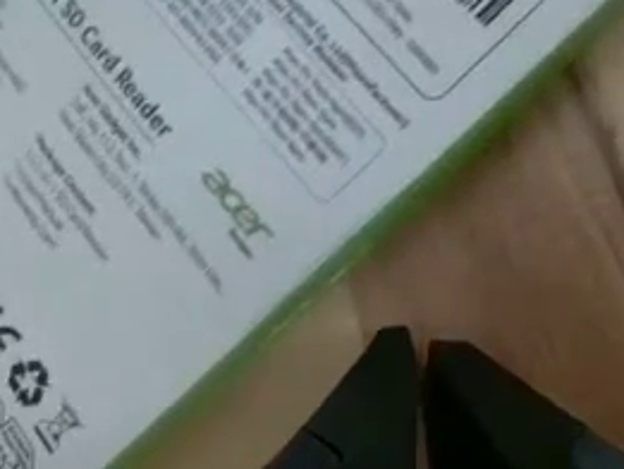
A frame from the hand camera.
Estimate the camera's range to the surface at (120, 104). Report lengths in cm.
11.4 centimetres
What is the depth value of the surface at (32, 305)? Report lengths in cm.
11.8 centimetres
Give me the range from the camera to the surface at (247, 451). Report lengths in cm.
12.1 centimetres
How far back from the lens is the surface at (433, 388)? Report lengths in cm.
9.2 centimetres
